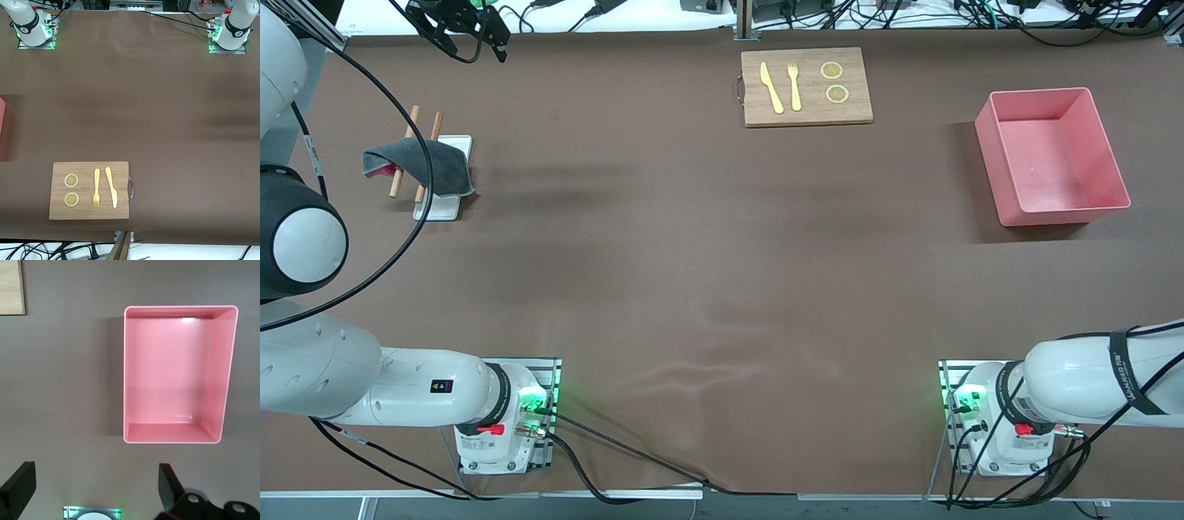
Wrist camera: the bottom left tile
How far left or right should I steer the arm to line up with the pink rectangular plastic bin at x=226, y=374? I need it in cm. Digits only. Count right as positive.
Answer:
+27.6
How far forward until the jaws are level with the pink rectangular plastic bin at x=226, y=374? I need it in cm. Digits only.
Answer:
32.5
